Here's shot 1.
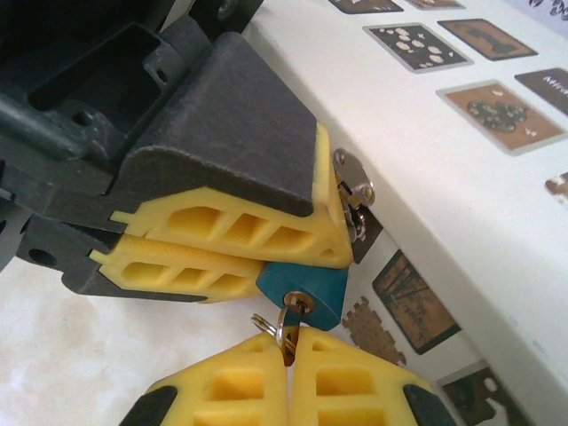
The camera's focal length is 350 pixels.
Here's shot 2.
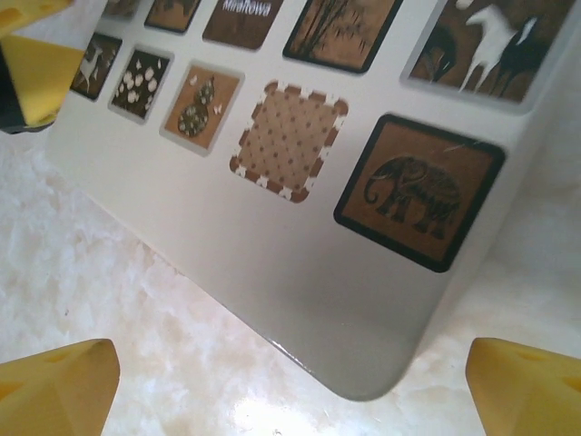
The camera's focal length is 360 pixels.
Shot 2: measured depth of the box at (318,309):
11 cm
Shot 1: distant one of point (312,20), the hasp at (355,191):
point (312,20)
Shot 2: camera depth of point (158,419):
25 cm
